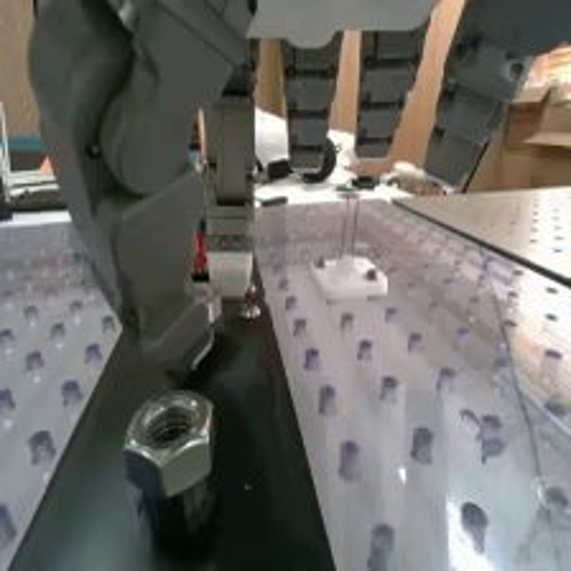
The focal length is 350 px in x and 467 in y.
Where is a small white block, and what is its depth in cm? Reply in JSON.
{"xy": [347, 279], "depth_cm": 20.3}
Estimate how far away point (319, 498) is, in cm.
9.4
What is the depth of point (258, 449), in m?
0.099
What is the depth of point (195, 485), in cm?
8.0
